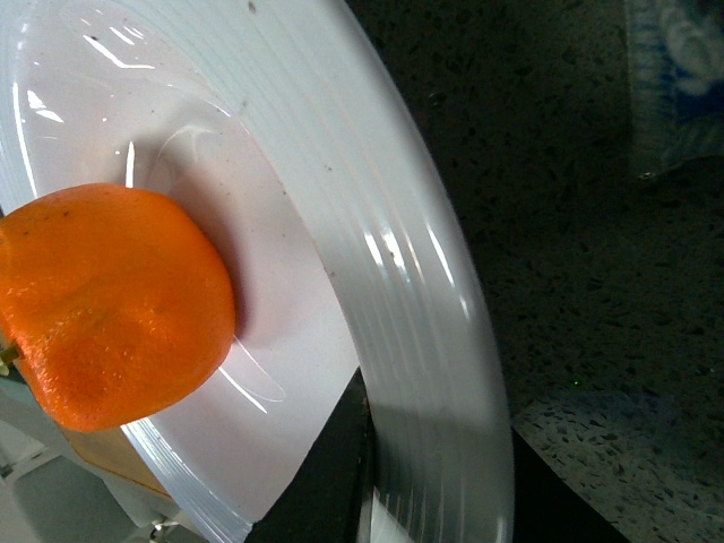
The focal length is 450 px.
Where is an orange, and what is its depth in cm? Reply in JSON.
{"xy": [114, 307], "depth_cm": 11.4}
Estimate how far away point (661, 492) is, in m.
0.105
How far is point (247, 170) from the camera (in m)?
0.120
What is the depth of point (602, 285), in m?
0.091
